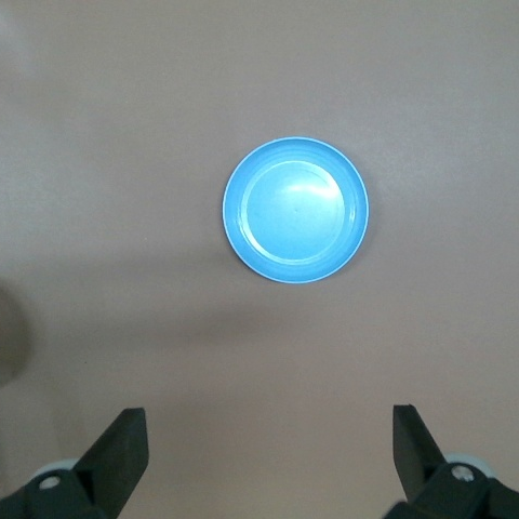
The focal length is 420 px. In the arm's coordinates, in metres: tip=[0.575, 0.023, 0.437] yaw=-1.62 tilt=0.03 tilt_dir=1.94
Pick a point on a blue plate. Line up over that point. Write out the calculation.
Blue plate: pixel (296, 211)
Going straight down, the gripper lands at: (294, 264)
Offset right in the image ≈ 0.004 m
Offset up in the image ≈ 0.074 m
Image right, in the arm's axes = (cos(yaw), sin(yaw)) = (cos(-1.62), sin(-1.62)) = (-0.049, -0.999)
Image up, in the arm's axes = (-sin(yaw), cos(yaw)) = (0.999, -0.049)
Move = offset right × image right + offset up × image up = 0.004 × (-0.049, -0.999) + 0.074 × (0.999, -0.049) = (0.074, -0.008) m
Goal = tip + move = (0.575, 0.023) + (0.074, -0.008) = (0.649, 0.015) m
Distance to move = √(0.074² + (-0.008)²) = 0.074 m
Already lined up (within 0.02 m)? 0.074 ≥ 0.02, so no
